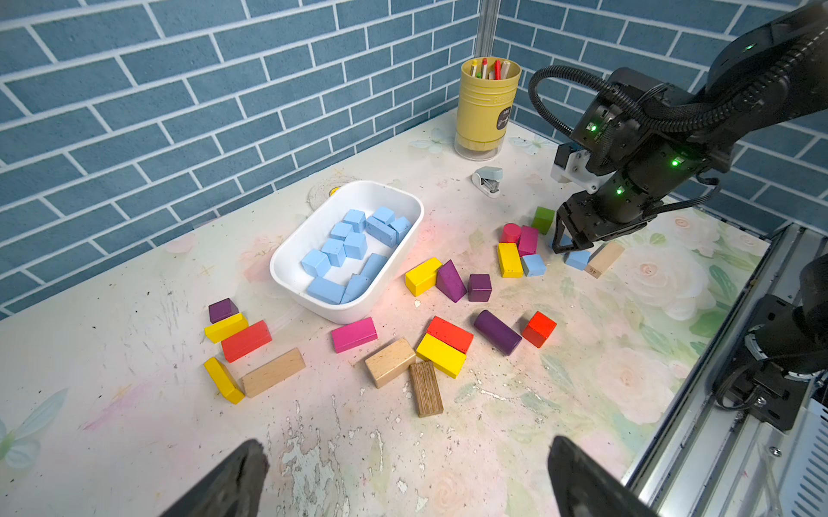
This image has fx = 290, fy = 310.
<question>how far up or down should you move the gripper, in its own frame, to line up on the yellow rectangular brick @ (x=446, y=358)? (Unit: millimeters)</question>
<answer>down: 167 mm</answer>
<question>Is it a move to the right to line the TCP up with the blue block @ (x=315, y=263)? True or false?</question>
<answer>false</answer>
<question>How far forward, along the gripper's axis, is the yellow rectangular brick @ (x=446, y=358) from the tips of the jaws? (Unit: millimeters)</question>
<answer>225 mm</answer>
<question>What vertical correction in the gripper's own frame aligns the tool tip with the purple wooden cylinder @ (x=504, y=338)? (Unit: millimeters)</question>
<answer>down: 147 mm</answer>
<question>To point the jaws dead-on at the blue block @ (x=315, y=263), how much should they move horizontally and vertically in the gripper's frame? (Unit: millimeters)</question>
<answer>left: 138 mm; down: 96 mm</answer>
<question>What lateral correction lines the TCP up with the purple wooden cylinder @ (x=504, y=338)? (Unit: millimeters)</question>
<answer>right: 129 mm</answer>
